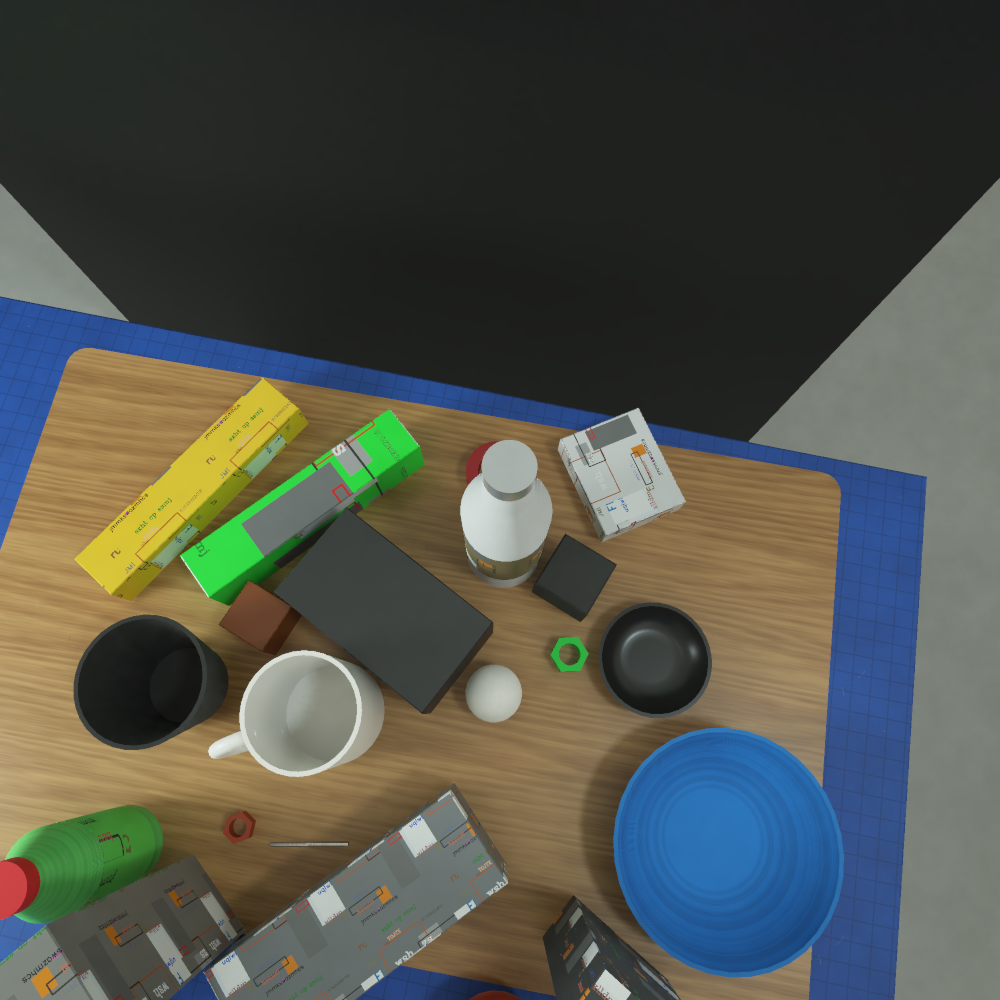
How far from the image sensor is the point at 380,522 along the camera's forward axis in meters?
0.643

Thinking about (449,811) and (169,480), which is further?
(169,480)

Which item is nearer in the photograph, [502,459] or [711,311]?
[502,459]

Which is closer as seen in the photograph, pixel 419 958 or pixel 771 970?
pixel 771 970

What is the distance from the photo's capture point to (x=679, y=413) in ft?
4.116

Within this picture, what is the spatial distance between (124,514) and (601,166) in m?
0.532

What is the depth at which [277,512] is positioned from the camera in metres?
0.594

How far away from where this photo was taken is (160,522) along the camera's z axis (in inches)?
23.79

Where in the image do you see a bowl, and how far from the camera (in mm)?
(728, 852), 576 mm

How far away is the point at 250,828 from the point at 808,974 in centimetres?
41.9

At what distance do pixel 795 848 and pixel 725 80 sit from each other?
0.595 m

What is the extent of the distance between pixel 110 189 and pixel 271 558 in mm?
642

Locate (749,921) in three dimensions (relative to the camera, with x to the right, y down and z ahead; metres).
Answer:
(0.178, 0.301, 0.554)

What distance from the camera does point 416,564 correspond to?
556 millimetres

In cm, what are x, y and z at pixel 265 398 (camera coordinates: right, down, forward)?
(-19.1, -8.3, 63.2)

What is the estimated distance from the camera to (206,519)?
2.074 feet

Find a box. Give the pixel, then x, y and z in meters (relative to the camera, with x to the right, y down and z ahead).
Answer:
(368,911), at (-0.086, 0.268, 0.504)

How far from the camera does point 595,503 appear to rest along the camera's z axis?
620mm

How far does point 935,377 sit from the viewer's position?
1453 millimetres
